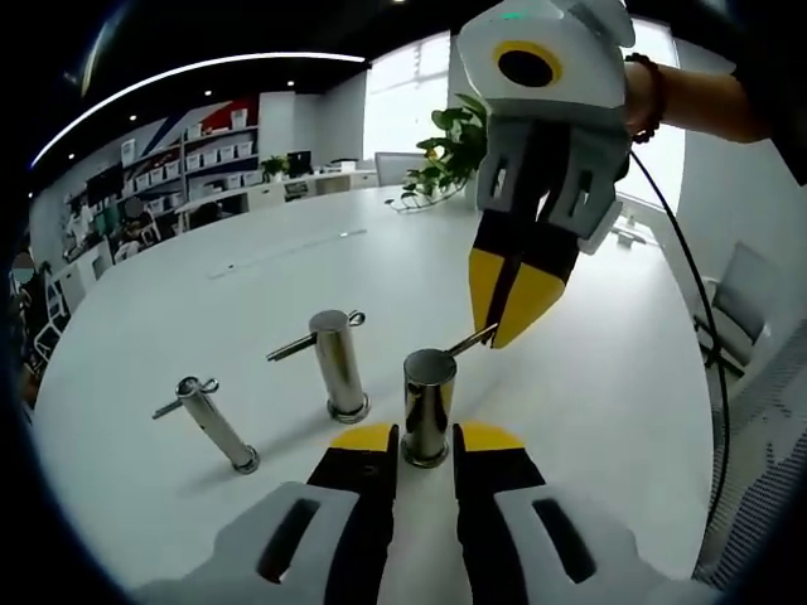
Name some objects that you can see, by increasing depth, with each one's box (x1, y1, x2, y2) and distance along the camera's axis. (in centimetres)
- green potted plant: [401, 95, 488, 205], 64.0 cm
- gray office chair: [374, 153, 427, 187], 151.3 cm
- green potted plant: [260, 155, 290, 182], 254.0 cm
- black computer monitor: [287, 151, 311, 178], 300.8 cm
- white storage bin: [231, 108, 247, 130], 306.8 cm
- white storage bin: [237, 141, 253, 158], 346.4 cm
- white storage bin: [227, 174, 242, 190], 358.5 cm
- white storage bin: [242, 171, 262, 187], 378.8 cm

